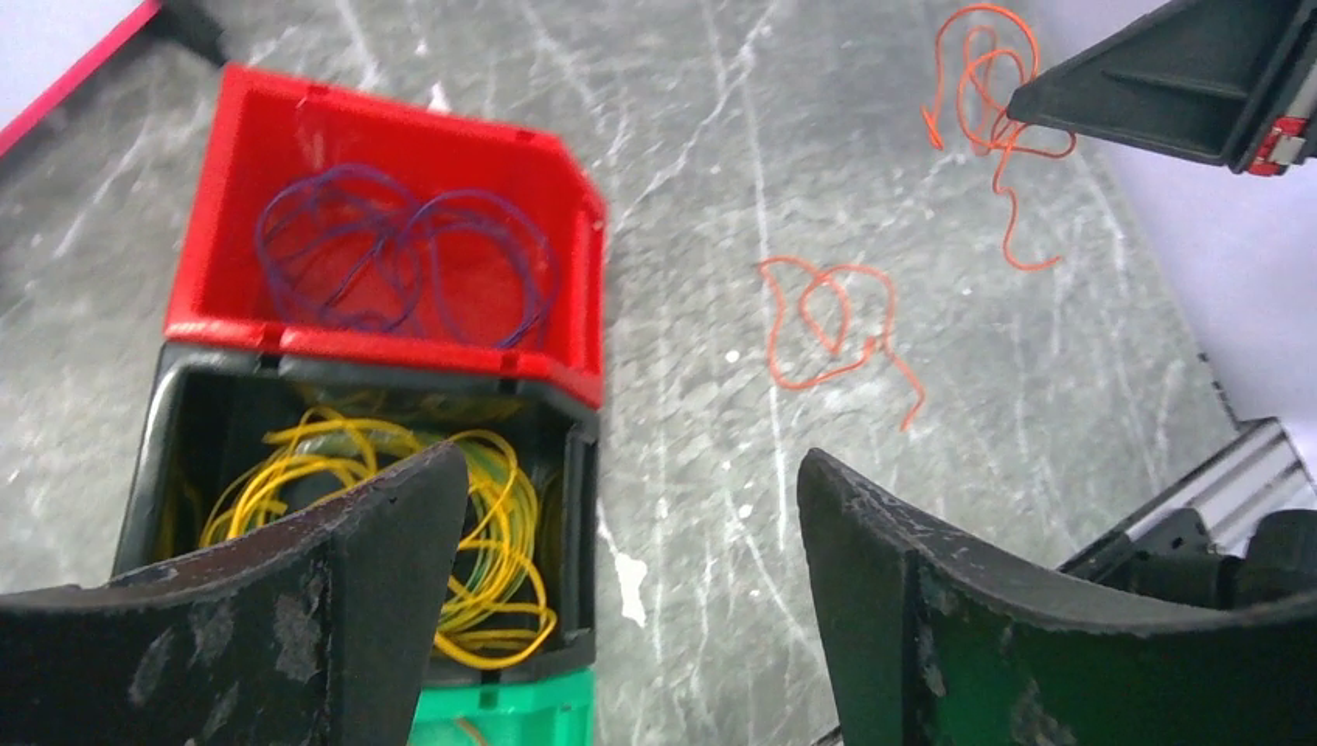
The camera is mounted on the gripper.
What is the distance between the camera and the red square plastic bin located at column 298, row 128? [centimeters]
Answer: Maybe 29.0 cm.
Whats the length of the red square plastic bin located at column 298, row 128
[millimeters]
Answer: close to 182 mm
